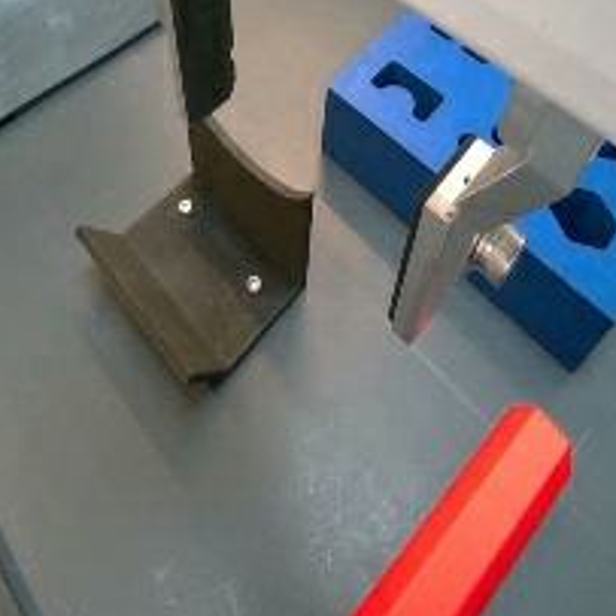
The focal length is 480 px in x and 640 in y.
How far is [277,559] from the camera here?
0.27 meters

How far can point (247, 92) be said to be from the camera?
42.8 centimetres

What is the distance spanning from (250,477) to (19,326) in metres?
0.18

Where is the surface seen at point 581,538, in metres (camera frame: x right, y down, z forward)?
(0.157, 0.100, 0.287)

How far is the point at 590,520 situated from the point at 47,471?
0.32 metres

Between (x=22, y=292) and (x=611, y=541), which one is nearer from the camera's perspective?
(x=611, y=541)

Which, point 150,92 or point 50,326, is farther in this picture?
point 150,92

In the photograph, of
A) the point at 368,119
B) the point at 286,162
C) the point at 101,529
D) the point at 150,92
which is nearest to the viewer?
the point at 101,529

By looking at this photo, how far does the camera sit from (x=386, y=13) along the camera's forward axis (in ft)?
1.61

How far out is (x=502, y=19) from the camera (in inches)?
2.75

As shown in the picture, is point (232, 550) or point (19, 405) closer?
point (232, 550)

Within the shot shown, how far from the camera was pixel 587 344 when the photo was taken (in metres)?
0.31

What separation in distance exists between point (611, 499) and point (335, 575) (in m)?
0.17

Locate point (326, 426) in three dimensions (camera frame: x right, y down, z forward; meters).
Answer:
(0.011, 0.056, 0.303)

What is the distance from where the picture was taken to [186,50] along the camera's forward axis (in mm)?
137

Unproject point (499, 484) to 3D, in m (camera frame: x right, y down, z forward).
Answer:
(0.100, 0.069, 0.258)

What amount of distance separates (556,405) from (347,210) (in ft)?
0.58

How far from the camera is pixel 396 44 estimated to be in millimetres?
390

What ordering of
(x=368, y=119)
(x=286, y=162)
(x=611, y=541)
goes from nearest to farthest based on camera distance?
(x=611, y=541) → (x=368, y=119) → (x=286, y=162)

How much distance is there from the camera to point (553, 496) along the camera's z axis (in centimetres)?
26.9

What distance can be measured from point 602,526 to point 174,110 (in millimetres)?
390

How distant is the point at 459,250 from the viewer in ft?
0.38

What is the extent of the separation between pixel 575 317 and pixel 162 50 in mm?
391
